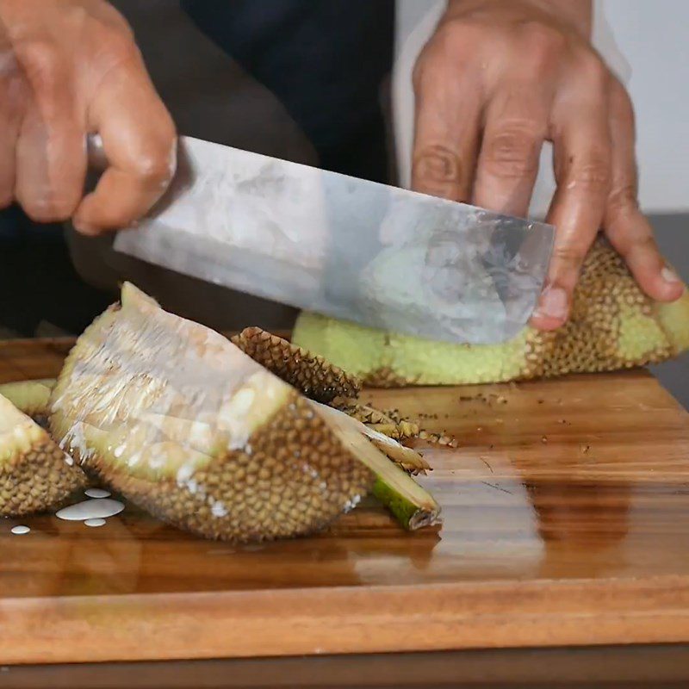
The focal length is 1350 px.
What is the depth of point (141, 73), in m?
0.61
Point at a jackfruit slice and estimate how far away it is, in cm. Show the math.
Position in the image: (212, 431)
Edge pixels: (67, 366), (422, 524)
Apparent size = sqrt((422 - 67)**2 + (524 - 366)**2) = 389 px
Physical size ~ 14.2 cm
Depth = focal length * physical size / apparent size = 1350 * 14.2 / 389 = 49.3 cm
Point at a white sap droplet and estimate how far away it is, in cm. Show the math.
Position in the image: (90, 510)
Edge pixels: (55, 515), (123, 505)
Apparent size = sqrt((123 - 55)**2 + (515 - 505)**2) = 69 px
Physical size ~ 2.6 cm
Depth = focal length * physical size / apparent size = 1350 * 2.6 / 69 = 50.9 cm
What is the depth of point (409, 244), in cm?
61.0
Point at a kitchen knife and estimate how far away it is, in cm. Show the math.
Position in the image: (344, 245)
Edge pixels: (92, 163), (540, 290)
Apparent size = sqrt((540 - 92)**2 + (290 - 163)**2) = 466 px
Physical size ~ 21.3 cm
Depth = focal length * physical size / apparent size = 1350 * 21.3 / 466 = 61.7 cm
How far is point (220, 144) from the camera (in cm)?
61.3
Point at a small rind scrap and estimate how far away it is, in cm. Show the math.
Position in the image: (297, 365)
Edge pixels: (235, 336), (356, 396)
Apparent size = sqrt((356 - 235)**2 + (396 - 336)**2) = 135 px
Physical size ~ 5.5 cm
Depth = focal length * physical size / apparent size = 1350 * 5.5 / 135 = 55.0 cm
